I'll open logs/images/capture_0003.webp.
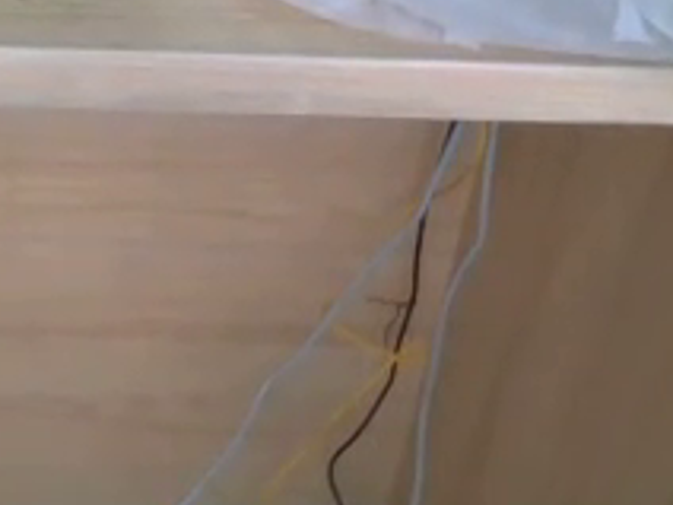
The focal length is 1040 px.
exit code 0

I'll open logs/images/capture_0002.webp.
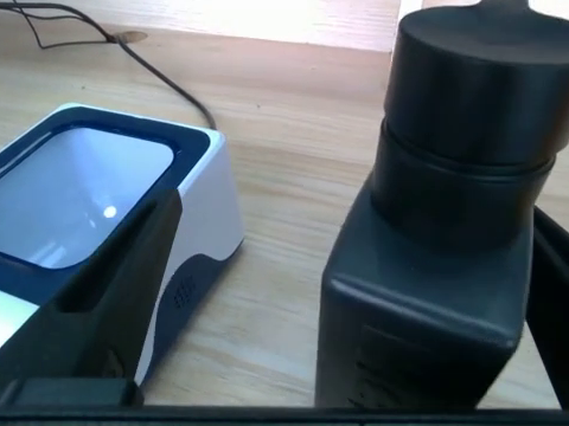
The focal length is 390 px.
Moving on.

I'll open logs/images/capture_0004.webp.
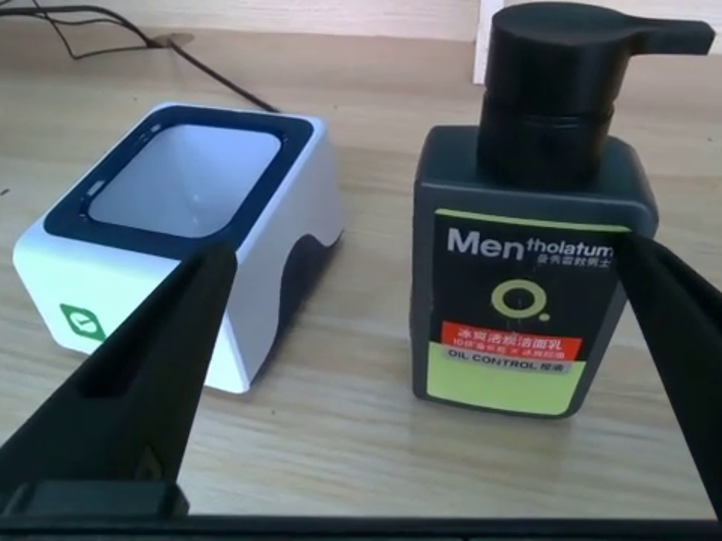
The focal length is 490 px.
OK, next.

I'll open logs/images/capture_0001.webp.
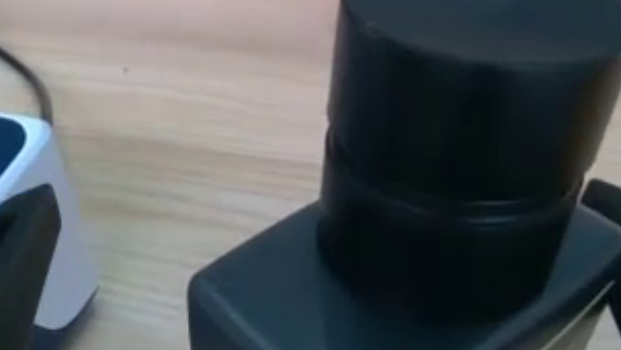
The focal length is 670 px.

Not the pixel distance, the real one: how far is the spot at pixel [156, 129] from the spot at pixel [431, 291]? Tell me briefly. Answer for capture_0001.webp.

approx 23.8 centimetres

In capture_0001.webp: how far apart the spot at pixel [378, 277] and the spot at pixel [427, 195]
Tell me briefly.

Looks like 1.3 centimetres.

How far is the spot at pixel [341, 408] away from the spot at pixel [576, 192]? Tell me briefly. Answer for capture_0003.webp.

~41.4 centimetres

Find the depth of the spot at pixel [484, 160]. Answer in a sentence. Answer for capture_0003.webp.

It's roughly 78.1 centimetres from the lens.

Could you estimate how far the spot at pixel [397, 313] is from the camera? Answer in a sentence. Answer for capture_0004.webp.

I'd say 22.4 centimetres.

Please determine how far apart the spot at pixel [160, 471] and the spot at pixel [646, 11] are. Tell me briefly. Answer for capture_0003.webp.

Estimated: 90.3 centimetres.

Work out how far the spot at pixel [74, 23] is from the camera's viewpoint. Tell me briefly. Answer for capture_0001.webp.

37.7 centimetres or so.

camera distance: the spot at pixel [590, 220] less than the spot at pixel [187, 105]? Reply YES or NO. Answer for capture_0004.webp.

YES

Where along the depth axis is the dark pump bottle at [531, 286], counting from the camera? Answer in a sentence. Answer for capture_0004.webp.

I'd say 13.5 centimetres.

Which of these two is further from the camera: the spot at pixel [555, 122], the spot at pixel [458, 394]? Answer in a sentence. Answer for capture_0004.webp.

The more distant is the spot at pixel [458, 394].

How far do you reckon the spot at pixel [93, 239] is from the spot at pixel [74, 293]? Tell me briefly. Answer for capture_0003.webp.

Estimated: 6.4 centimetres.

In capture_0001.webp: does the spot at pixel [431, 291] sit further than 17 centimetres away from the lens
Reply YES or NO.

NO

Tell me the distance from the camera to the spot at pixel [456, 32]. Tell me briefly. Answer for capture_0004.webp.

45.3 centimetres.

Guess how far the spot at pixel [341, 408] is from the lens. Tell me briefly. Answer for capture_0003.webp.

Approximately 99.6 centimetres.

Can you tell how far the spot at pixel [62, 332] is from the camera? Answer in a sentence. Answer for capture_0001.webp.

I'd say 19.1 centimetres.

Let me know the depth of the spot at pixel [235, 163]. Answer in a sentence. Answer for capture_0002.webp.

The camera is 26.9 centimetres from the spot at pixel [235, 163].

